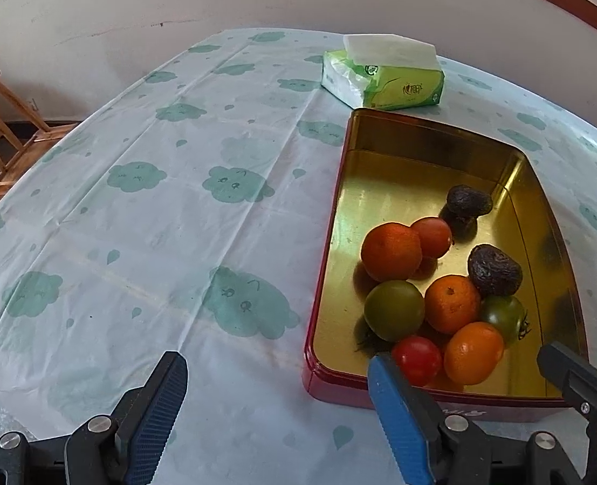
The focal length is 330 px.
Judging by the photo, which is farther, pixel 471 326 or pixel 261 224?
pixel 261 224

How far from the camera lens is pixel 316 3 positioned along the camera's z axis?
28.27 inches

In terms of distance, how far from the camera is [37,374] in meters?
0.17

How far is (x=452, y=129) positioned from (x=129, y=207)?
0.30m

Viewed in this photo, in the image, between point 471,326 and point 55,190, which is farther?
point 55,190

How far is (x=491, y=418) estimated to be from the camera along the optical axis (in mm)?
155

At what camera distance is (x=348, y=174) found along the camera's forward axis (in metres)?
0.29

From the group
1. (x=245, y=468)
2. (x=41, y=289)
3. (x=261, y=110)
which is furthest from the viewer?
(x=261, y=110)

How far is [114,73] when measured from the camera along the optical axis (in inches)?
42.15

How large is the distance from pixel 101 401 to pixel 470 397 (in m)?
0.21

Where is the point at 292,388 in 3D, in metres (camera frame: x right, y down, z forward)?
(-0.003, 0.083, 0.177)

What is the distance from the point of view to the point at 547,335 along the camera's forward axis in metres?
0.19

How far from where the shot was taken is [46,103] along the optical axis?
1300 millimetres

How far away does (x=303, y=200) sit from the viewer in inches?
10.65

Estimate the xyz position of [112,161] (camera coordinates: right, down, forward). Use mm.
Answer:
(-198, -91, 311)

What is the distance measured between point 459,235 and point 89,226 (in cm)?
31.8

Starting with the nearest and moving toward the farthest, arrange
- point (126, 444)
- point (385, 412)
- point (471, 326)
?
1. point (126, 444)
2. point (385, 412)
3. point (471, 326)

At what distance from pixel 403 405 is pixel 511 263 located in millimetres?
150

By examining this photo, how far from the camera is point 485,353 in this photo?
0.16 m

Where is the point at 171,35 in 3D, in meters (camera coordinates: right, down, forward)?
(-0.408, -0.705, 0.900)

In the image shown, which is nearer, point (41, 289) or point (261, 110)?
point (41, 289)

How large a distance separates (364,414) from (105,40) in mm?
1420

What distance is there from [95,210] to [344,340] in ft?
0.80
